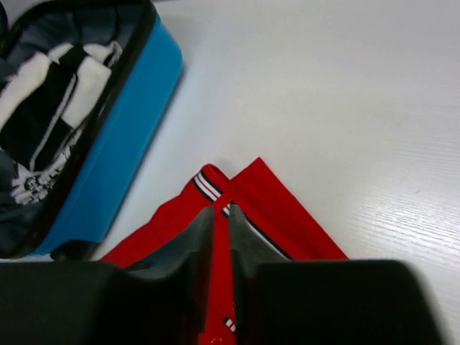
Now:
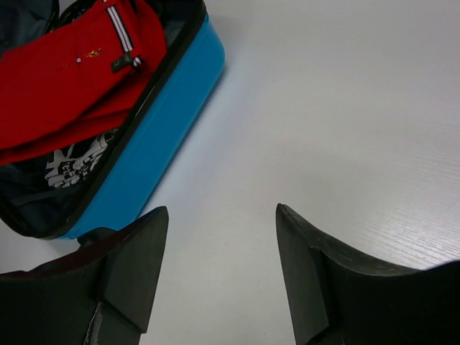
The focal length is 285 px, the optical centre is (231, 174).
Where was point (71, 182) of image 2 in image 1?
[40, 198]
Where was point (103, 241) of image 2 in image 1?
on the gripper
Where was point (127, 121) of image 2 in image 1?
[86, 130]
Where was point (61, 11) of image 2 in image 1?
[10, 25]
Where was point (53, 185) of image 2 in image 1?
[21, 202]
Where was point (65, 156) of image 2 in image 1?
[29, 171]
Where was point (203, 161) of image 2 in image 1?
[171, 162]
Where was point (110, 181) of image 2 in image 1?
[76, 191]
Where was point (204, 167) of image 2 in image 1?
[172, 168]
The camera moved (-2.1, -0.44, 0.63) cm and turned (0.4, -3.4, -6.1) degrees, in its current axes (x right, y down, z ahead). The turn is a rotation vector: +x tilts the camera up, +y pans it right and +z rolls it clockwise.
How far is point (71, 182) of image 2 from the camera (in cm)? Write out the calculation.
In image 1: (40, 198)
Lens distortion: small
Corrected for the turn = (40, 198) rotated by (-0.4, 3.4, 6.1) degrees = (62, 180)
Parallax in x = 62 - 71 = -9 px, too small to triangulate
Depth ≈ 48.4 cm
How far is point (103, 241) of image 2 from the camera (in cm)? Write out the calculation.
In image 1: it moves with the camera, so can't triangulate
Depth ≈ 9.6 cm
